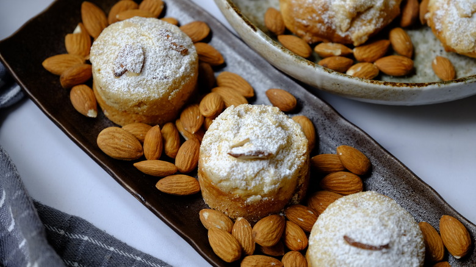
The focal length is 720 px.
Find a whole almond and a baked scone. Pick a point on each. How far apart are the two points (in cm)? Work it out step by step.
Whole almond: at (119, 144), depth ≈ 36.2 cm
Baked scone: at (253, 161), depth ≈ 33.1 cm
Difference in the image plane ≈ 6.8 cm
Depth difference = 36.2 - 33.1 = 3.1 cm
Straight-line distance = √(difference in the image plane² + depth difference²) = √(6.8² + 3.1²) = 7.5 cm
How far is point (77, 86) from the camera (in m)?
0.38
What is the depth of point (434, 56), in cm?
40.2
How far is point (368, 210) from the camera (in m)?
0.32
